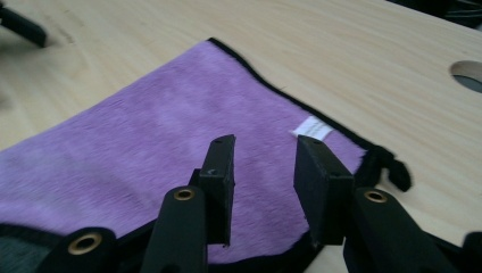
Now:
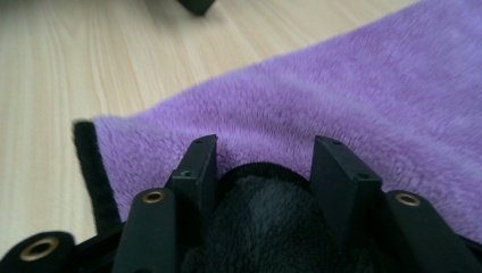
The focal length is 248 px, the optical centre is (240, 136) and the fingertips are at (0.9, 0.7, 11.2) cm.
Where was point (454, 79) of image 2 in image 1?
[158, 127]
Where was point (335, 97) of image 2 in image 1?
[67, 160]
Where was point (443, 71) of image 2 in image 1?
[153, 122]
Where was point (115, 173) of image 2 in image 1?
out of view
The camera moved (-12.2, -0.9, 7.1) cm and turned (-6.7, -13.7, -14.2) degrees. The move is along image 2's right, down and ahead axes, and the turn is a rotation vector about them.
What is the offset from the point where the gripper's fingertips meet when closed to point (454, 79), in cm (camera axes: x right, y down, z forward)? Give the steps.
In image 1: (158, 127)
Lens distortion: small
Without the rotation = (158, 127) rotated by (6.7, 13.7, 14.2) degrees = (227, 87)
Parallax in x = 227 - 454 = -227 px
Pixels from centre = 227 - 240 = -13 px
Depth = (focal length × move right - pixels from centre × move ahead) / parallax = (248 × (-12.2) - (-13) × 7.1) / (-227) = (-3025.6 - (-92.3)) / (-227) = -2933.3 / (-227) = 12.9 cm
Right of the camera = (x - centre x) × depth / focal length = (454 - 240) × 12.9 / 248 = 11.1 cm
Down from the camera = (y - centre y) × depth / focal length = (79 - 136) × 12.9 / 248 = -3.0 cm
From the fingertips = (right, down, depth) - fingertips = (11.1, -3.0, 12.9) - (0.9, 0.7, 11.2) = (10.2, -3.7, 1.7) cm
Between the fingers? no
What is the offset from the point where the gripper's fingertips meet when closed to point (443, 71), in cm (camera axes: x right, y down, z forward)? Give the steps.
In image 1: (153, 122)
Lens distortion: small
Without the rotation = (153, 122) rotated by (6.7, 13.7, 14.2) degrees = (223, 81)
Parallax in x = 223 - 443 = -220 px
Pixels from centre = 223 - 240 = -17 px
Depth = (focal length × move right - pixels from centre × move ahead) / parallax = (248 × (-12.2) - (-17) × 7.1) / (-220) = (-3025.6 - (-120.7)) / (-220) = -2904.9 / (-220) = 13.2 cm
Right of the camera = (x - centre x) × depth / focal length = (443 - 240) × 13.2 / 248 = 10.8 cm
Down from the camera = (y - centre y) × depth / focal length = (71 - 136) × 13.2 / 248 = -3.5 cm
From the fingertips = (right, down, depth) - fingertips = (10.8, -3.5, 13.2) - (0.9, 0.7, 11.2) = (9.9, -4.2, 2.0) cm
Between the fingers? no
